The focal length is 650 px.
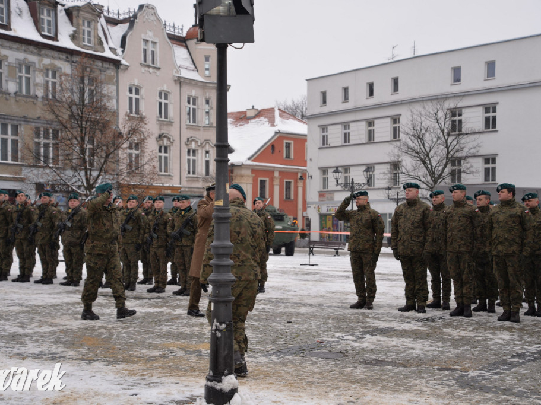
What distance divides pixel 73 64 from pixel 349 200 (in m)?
29.9

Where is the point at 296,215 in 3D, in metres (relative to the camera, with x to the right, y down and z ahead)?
(2.29, 1.17, 58.43)

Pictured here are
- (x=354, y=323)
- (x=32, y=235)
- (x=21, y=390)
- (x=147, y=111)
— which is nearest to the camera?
(x=21, y=390)

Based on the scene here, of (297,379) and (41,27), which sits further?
(41,27)

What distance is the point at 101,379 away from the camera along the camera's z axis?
6360mm

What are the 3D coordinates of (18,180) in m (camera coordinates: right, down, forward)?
(-13.06, -1.14, 33.94)

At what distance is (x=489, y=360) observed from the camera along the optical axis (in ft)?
24.3

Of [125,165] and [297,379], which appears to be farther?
[125,165]

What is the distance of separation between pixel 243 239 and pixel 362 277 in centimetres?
551

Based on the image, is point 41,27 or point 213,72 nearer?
point 41,27

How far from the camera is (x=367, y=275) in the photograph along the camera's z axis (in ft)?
38.0

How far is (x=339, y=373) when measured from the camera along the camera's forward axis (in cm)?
677

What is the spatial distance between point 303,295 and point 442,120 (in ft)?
93.1

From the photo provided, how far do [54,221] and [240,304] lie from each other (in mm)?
10249

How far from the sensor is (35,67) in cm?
3597

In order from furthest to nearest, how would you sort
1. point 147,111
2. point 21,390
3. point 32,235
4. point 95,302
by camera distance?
point 147,111
point 32,235
point 95,302
point 21,390

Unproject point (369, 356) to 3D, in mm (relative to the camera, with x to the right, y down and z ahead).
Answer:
(1152, 1797, 7627)

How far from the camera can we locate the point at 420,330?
940 centimetres

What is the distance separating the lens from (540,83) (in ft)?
118

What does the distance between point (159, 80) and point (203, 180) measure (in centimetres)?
762

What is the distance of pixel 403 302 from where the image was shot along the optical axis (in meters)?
12.6

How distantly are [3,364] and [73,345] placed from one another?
1.17m

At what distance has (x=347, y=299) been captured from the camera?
1312 cm
